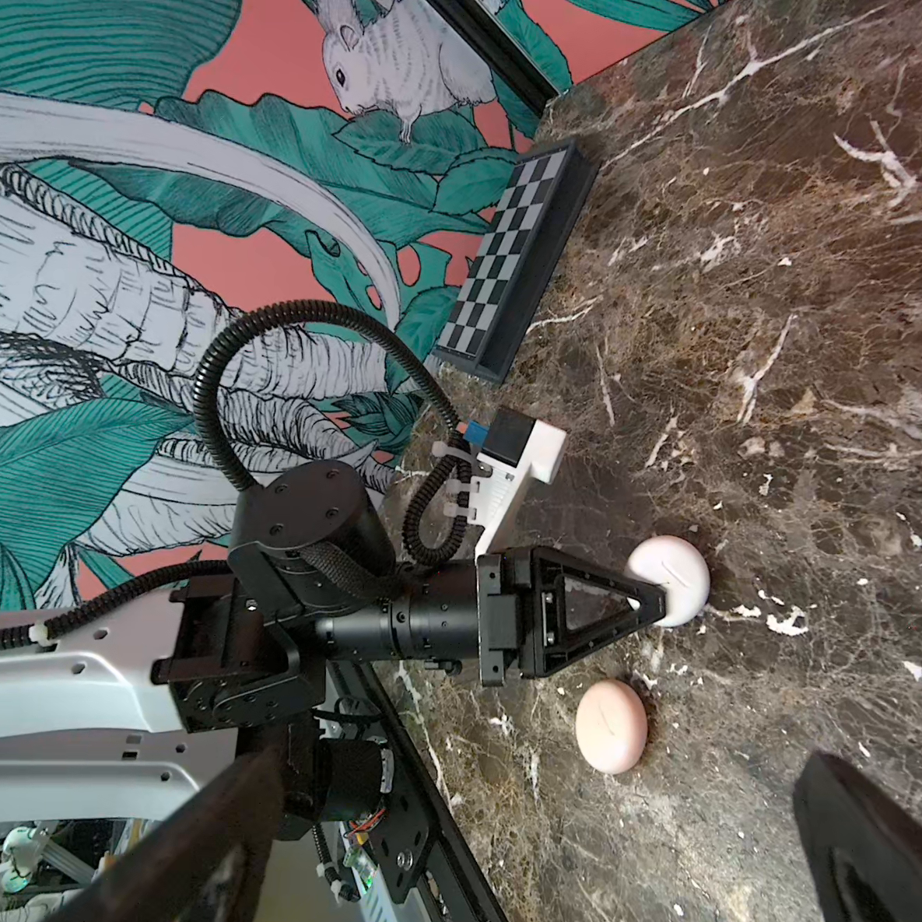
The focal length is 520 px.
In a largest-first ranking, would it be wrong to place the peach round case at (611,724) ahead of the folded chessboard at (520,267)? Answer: yes
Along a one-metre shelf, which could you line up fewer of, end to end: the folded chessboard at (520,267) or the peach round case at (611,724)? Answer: the folded chessboard
